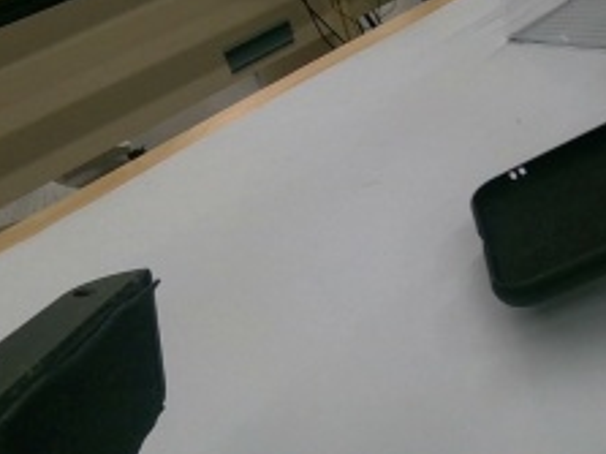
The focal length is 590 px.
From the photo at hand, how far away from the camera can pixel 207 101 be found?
161.2cm

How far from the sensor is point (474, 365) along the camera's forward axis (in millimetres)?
203

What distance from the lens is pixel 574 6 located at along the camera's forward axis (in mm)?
380

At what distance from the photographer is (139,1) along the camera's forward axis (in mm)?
1446

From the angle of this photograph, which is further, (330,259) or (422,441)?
(330,259)

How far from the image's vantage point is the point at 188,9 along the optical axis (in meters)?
1.51

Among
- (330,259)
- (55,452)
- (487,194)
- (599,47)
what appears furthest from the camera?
(599,47)

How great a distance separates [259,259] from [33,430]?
245 mm

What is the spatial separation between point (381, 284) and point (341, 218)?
0.211 feet

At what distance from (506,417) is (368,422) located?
47 mm

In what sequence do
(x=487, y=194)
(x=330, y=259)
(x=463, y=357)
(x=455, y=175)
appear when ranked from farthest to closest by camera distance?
(x=455, y=175)
(x=330, y=259)
(x=487, y=194)
(x=463, y=357)

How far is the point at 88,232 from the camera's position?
1.332 feet

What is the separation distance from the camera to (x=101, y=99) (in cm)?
146.8

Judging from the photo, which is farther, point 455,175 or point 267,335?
point 455,175

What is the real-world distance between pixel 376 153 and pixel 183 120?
129.4 centimetres

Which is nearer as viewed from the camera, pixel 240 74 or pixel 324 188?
pixel 324 188

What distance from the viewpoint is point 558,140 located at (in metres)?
0.31

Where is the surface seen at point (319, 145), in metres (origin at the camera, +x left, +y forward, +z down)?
(-0.012, 0.400, -0.054)

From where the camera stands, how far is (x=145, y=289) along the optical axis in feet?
0.30

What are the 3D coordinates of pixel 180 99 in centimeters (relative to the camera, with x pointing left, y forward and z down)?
(30.6, 157.3, -32.4)

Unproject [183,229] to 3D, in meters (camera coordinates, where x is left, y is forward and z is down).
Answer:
(0.070, 0.365, 0.002)

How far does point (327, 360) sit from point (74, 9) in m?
1.36

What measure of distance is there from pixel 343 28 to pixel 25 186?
949mm
